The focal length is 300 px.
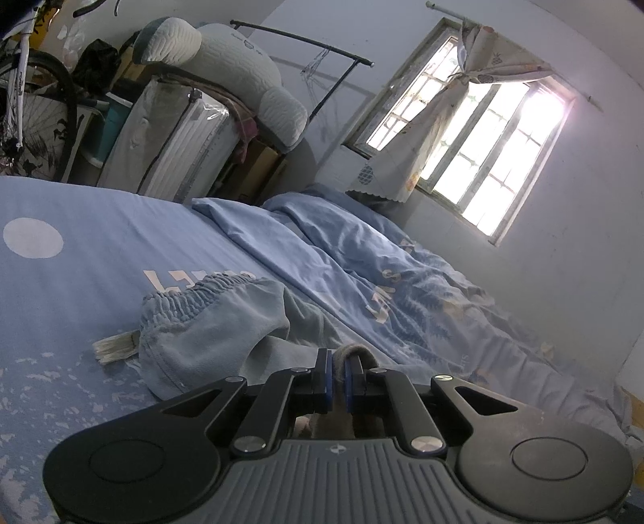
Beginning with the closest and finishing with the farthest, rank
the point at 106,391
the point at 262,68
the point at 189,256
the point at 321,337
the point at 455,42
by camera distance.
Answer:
the point at 106,391 < the point at 321,337 < the point at 189,256 < the point at 262,68 < the point at 455,42

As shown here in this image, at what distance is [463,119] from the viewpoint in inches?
53.23

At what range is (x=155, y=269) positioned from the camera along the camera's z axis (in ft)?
1.167

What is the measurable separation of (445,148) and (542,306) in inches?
37.33

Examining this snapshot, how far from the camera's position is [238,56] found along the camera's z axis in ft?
2.691

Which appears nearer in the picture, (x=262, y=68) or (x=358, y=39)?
(x=262, y=68)

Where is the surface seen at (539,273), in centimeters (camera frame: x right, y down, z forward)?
(100.1, -4.6, 124.2)

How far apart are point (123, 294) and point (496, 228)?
1.552m

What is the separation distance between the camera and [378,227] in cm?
127.2

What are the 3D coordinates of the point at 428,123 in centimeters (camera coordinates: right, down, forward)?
(42.8, -74.3, 122.6)

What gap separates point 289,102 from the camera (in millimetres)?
985

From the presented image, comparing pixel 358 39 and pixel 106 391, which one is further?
pixel 358 39

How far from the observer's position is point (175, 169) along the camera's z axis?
871 mm

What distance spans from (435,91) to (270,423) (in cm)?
191.1

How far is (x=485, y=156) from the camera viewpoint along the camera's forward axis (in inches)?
54.69

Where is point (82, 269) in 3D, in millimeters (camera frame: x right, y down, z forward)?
(-289, -15, 249)

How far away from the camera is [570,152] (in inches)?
45.25

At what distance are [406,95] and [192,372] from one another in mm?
1780

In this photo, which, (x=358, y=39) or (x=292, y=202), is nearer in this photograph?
(x=292, y=202)

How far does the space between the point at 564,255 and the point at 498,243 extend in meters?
0.392

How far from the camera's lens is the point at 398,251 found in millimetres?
1070

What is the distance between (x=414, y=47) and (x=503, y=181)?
94.1 centimetres

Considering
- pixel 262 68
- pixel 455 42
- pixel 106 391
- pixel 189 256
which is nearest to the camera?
pixel 106 391
